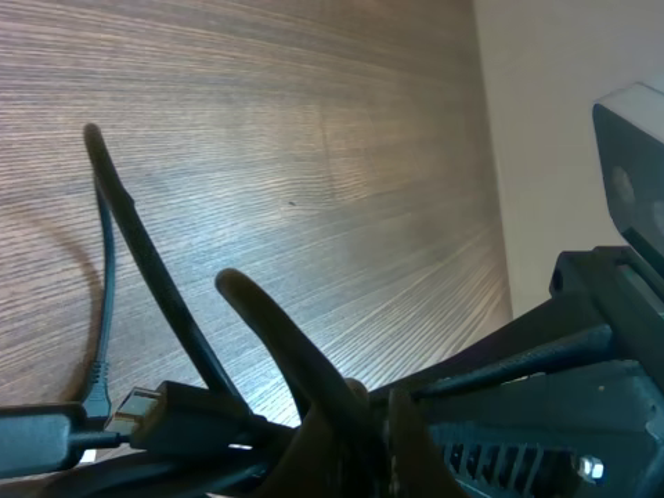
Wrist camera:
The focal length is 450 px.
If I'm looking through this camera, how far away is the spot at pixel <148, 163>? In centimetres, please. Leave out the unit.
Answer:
29.0
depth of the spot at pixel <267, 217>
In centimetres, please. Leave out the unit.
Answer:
36.5
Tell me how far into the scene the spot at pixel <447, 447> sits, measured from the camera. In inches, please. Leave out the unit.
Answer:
4.8
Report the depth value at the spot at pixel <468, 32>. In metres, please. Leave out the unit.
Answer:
0.716
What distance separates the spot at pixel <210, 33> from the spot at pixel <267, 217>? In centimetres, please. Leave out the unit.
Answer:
13.9
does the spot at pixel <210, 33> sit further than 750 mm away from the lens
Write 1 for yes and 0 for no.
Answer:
0
